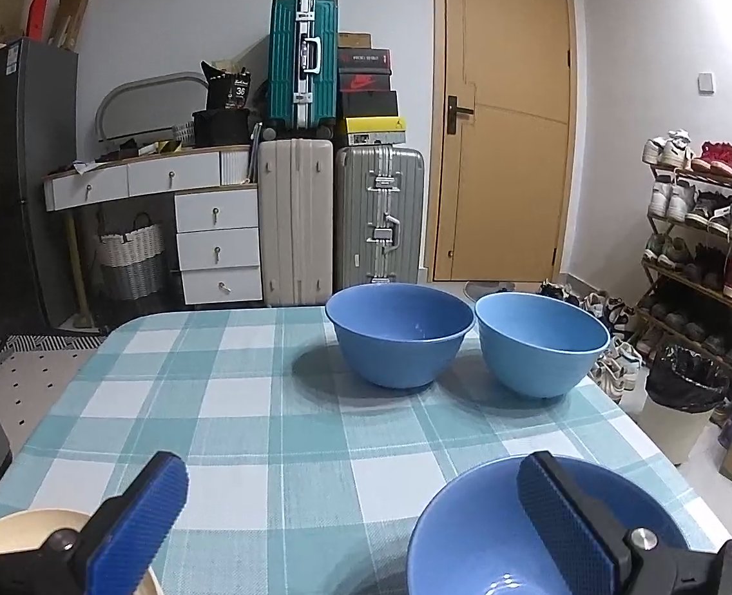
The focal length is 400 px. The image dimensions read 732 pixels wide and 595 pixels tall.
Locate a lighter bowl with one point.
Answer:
[541,343]

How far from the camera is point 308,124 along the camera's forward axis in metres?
1.461

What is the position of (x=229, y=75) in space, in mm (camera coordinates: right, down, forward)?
(-526, -900, 1334)

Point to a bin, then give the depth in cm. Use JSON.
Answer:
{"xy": [682, 401], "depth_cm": 76.3}

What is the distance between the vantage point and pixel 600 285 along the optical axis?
206.6 cm

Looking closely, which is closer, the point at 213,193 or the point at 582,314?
the point at 582,314

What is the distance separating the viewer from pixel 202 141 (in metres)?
1.428

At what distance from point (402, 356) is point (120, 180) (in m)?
1.501

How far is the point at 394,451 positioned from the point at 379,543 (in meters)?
0.105

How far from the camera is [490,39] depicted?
5.955 ft

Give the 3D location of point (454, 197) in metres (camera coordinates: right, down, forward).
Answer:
(0.491, -0.560, 2.119)

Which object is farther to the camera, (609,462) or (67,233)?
(67,233)

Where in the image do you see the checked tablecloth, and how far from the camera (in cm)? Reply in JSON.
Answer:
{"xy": [253, 427], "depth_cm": 36.4}

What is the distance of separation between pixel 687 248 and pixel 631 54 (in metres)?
1.164

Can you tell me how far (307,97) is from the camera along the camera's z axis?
141.2cm

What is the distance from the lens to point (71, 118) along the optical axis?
1.503 m

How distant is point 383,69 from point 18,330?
2122mm

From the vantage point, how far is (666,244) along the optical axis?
1.297m

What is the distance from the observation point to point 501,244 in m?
2.272

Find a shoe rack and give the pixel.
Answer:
[717, 233]

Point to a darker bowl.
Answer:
(399, 336)

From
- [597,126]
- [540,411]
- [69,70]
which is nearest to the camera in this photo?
[540,411]
